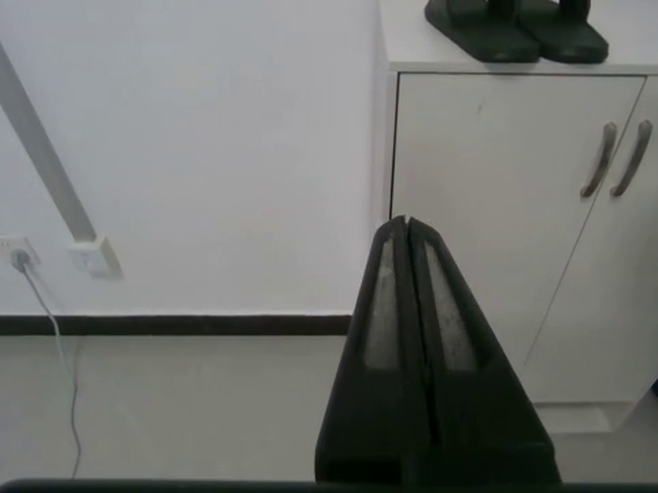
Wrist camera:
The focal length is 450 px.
more distant: the spot at pixel column 21, row 160 or the grey floor at column 180, row 410: The grey floor at column 180, row 410
camera-nearest of the spot at pixel column 187, row 152 and the spot at pixel column 512, row 19: The spot at pixel column 512, row 19
the spot at pixel column 609, row 430 z-depth: 84.2 centimetres
the spot at pixel column 32, row 393 minus the spot at pixel column 129, row 47 depth: 30.0 centimetres
estimated depth of the spot at pixel column 410, row 201: 46.8 centimetres
